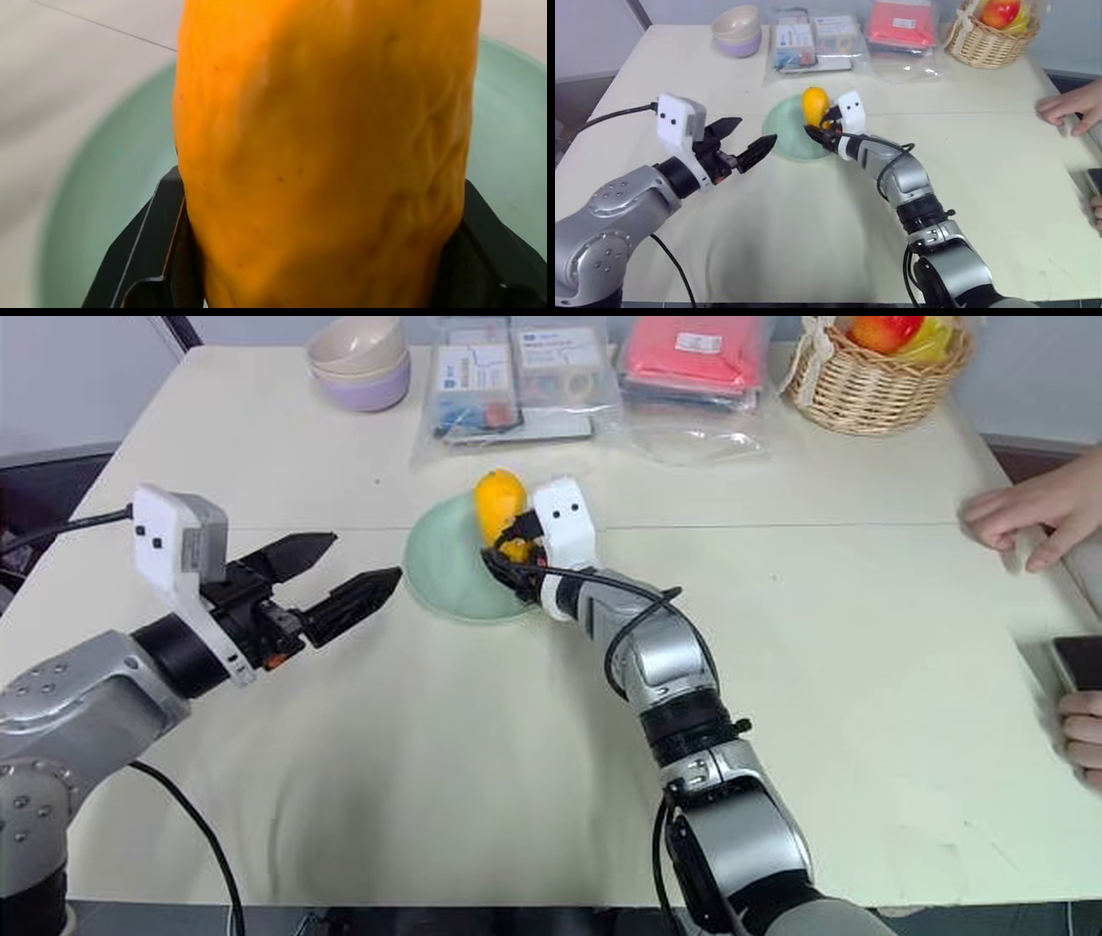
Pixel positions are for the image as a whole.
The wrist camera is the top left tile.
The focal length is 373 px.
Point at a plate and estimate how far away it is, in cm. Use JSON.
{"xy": [87, 232], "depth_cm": 14.4}
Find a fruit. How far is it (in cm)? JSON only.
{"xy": [326, 147], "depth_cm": 5.2}
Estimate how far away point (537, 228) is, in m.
0.112
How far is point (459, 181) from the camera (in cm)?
6.0
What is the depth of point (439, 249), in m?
0.062
